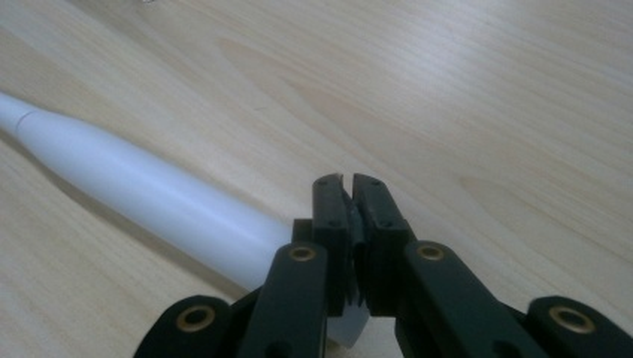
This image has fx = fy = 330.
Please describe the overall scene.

A smooth, white, elongated object lies diagonally on a light surface with a wood-grain pattern. The black jaws of a gripper extend from the bottom edge and partly cover one end of the object. A soft patch of light is reflected on the surface in the upper right.

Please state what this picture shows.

The picture shows a black gripper in front of a long, rounded white object resting on a light wood-grain surface.

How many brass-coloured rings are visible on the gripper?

There are four brass-coloured rings visible on the gripper.

I'd like to know the distance between the spot at (136, 185) and the table at (484, 112). (in centimetres)

16.4

